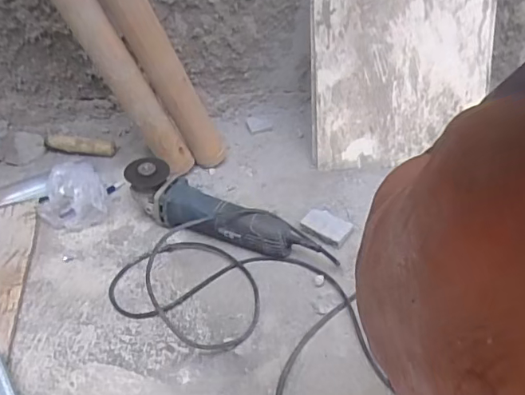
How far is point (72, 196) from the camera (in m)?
0.81
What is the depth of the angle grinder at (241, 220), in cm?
78.0
